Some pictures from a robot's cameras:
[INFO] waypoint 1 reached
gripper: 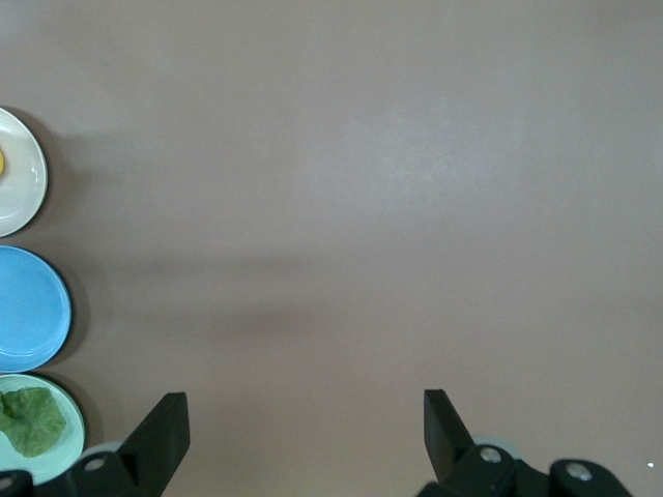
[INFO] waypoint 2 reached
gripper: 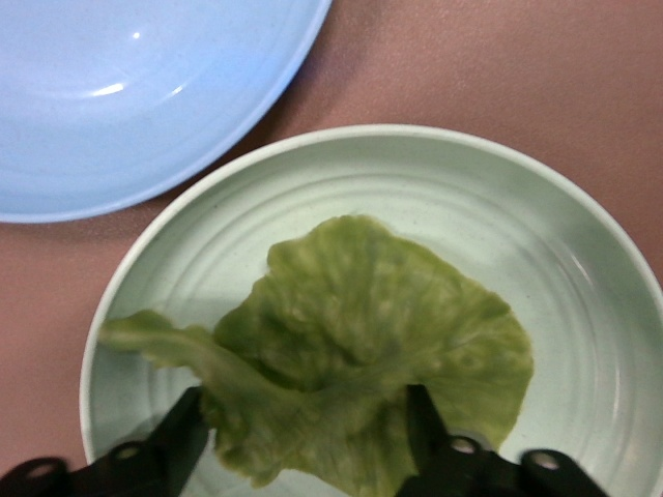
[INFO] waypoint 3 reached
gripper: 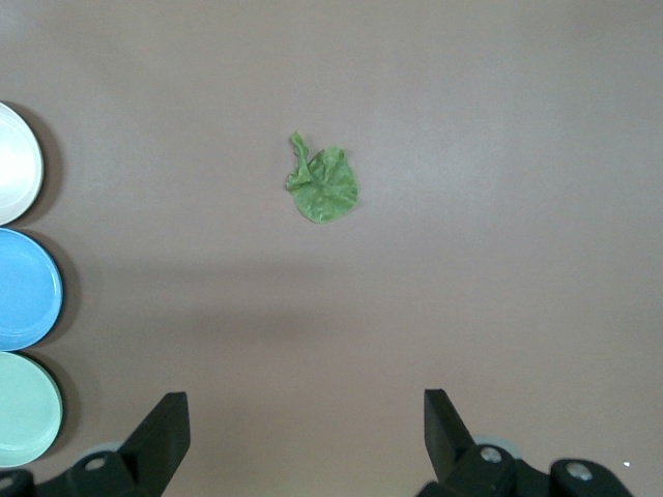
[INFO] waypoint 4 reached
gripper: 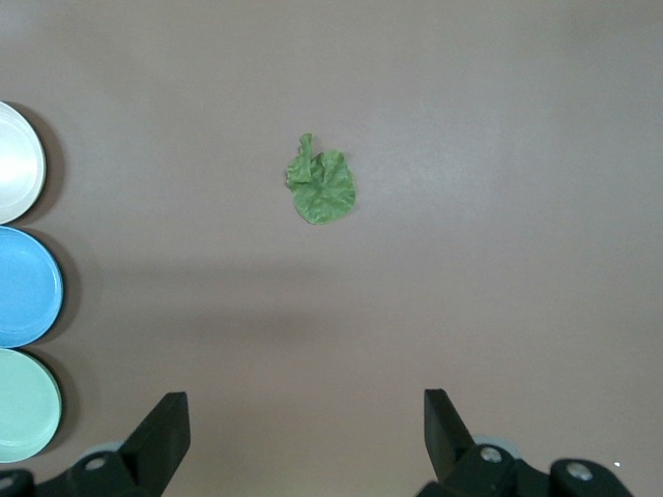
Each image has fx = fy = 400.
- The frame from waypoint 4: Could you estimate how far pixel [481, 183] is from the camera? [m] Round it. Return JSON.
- {"result_m": 0.62}
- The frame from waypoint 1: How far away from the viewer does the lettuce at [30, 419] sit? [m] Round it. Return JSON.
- {"result_m": 0.64}
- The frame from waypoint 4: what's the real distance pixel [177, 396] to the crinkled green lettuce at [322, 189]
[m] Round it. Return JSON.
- {"result_m": 0.50}
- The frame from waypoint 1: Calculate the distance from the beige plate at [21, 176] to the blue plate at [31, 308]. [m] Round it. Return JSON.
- {"result_m": 0.20}
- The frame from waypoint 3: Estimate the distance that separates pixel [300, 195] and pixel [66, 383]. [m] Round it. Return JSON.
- {"result_m": 0.51}
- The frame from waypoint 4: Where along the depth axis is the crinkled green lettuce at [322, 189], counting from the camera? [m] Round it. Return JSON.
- {"result_m": 0.63}
